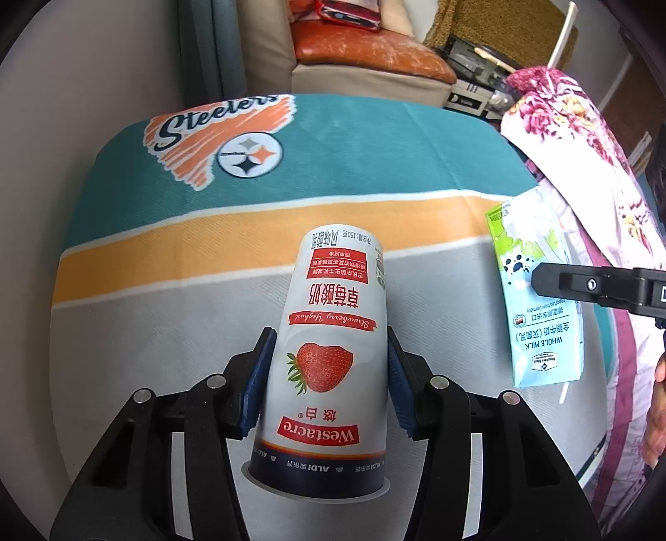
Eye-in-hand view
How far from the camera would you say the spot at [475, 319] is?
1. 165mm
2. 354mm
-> 1
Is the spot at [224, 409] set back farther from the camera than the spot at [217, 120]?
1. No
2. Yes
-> 1
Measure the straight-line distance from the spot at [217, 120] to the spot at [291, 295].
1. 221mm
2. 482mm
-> 1
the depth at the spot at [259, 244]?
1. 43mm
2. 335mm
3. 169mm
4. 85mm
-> 3
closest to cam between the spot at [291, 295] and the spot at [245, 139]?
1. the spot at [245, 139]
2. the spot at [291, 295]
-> 2
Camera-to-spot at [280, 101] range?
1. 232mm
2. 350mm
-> 1
